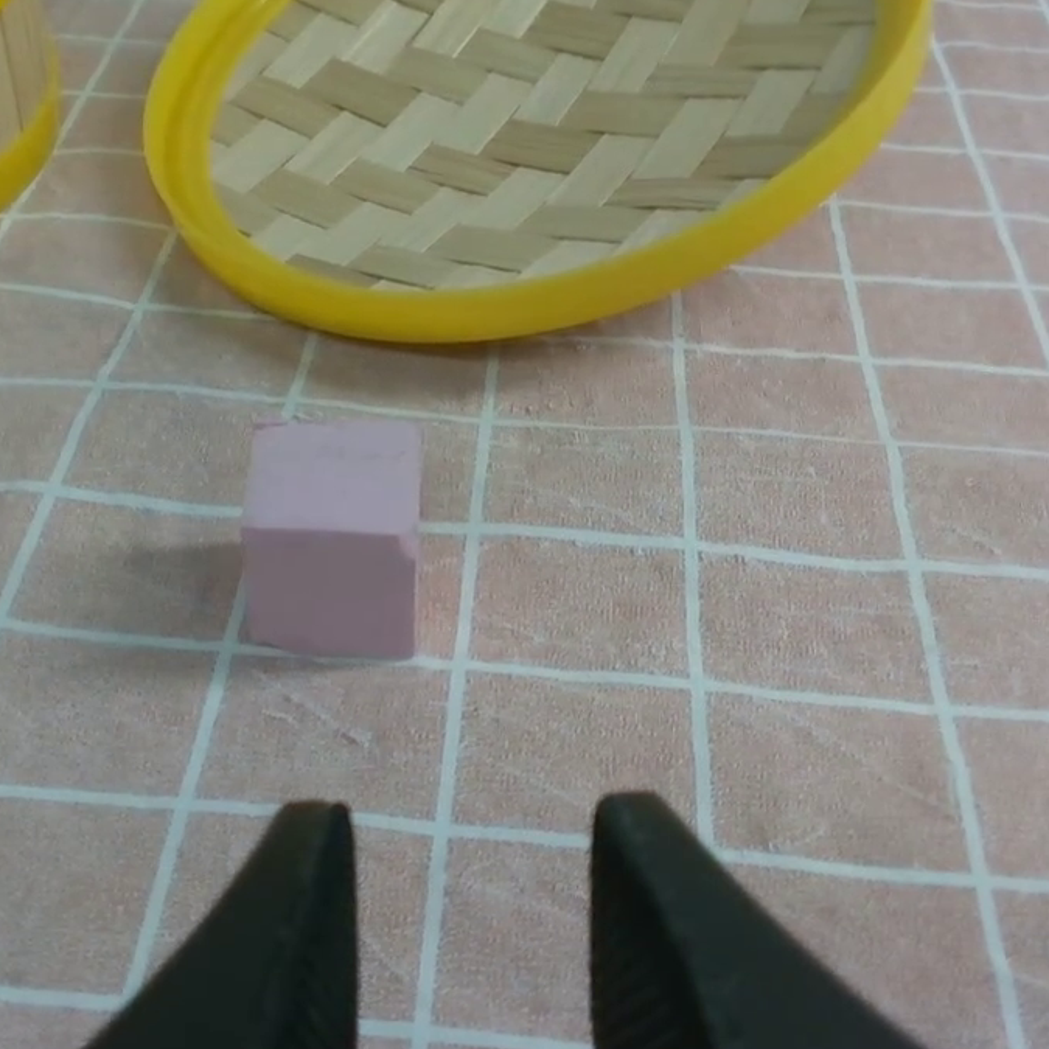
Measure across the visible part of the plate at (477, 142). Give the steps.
Physical size ~ 20.2 cm
Opposite edges: (145, 149), (874, 149)
Size in pixels = 874 - 145 = 729 px
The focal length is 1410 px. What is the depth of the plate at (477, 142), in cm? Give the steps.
Distance = focal length * physical size / size in pixels = 1410 * 20.2 / 729 = 39.1 cm
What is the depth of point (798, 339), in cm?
37.3
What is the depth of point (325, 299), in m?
0.36
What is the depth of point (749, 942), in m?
0.09
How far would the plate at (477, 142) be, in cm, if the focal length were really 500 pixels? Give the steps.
Distance = focal length * physical size / size in pixels = 500 * 20.2 / 729 = 13.9 cm
